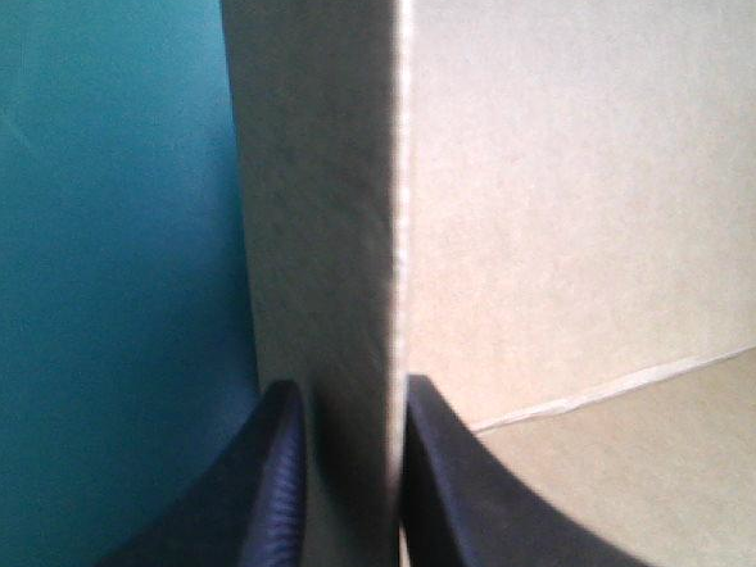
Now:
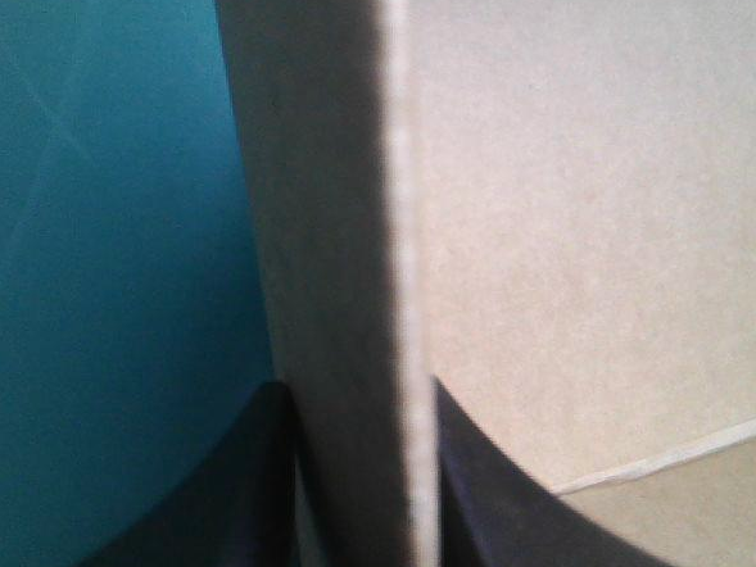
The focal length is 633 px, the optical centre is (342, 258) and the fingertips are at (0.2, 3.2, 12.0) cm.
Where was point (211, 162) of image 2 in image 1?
[180, 156]
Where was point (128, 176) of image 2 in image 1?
[85, 172]
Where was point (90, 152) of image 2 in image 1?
[43, 149]
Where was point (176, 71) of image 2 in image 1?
[138, 67]
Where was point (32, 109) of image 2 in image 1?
out of view
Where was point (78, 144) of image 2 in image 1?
[30, 142]
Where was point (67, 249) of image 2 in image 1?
[21, 244]
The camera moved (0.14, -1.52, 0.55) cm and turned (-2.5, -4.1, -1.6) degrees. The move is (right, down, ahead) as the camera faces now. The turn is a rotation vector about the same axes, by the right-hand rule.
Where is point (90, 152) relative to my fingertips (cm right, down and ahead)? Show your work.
In image 1: (43, 149)
Lens distortion: small
With the camera's turn undone = (43, 149) rotated by (2.5, 4.1, 1.6) degrees = (98, 117)
Shift in y = 117 - 152 = -35 px
Pixels from centre = 117 - 258 = -141 px
Depth = (focal length * move down - pixels from centre * move ahead) / shift = (633 * (-1.52) - (-141) * 0.55) / (-35) = (-962.16 - (-77.55)) / (-35) = -884.61 / (-35) = 25.3 cm
Right of the camera = (x - centre x) * depth / focal length = (90 - 342) * 25.3 / 633 = -10.1 cm
Down from the camera = (y - centre y) * depth / focal length = (152 - 258) * 25.3 / 633 = -4.2 cm
From the fingertips = (right, down, depth) - fingertips = (-10.1, -4.2, 25.3) - (0.2, 3.2, 12.0) = (-10.3, -7.4, 13.3) cm
If I closed now, would that point be between the fingertips? no
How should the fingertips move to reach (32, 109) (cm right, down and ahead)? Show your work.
In image 1: out of view, so can't triangulate
Estimated depth ≈ 25.6 cm
Right of the camera = (x - centre x) * depth / focal length = (32 - 342) * 25.6 / 633 = -12.5 cm
Down from the camera = (y - centre y) * depth / focal length = (109 - 258) * 25.6 / 633 = -6.0 cm
From the fingertips = (right, down, depth) - fingertips = (-12.5, -6.0, 25.6) - (0.2, 3.2, 12.0) = (-12.7, -9.2, 13.6) cm
If I closed now, would that point be between the fingertips? no
